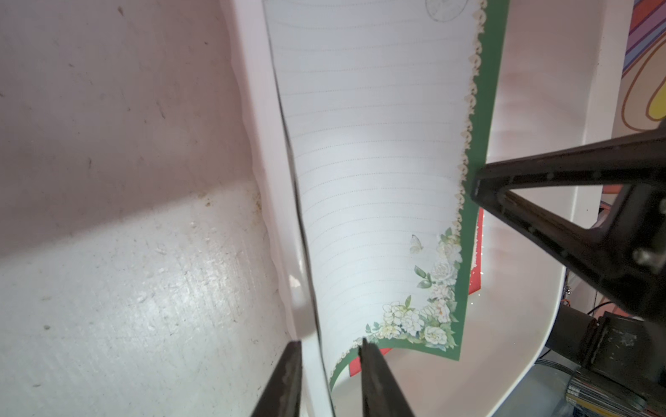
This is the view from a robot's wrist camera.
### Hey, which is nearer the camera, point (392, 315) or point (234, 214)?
point (234, 214)

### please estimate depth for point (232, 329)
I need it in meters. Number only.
0.17

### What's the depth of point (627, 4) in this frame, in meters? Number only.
0.39

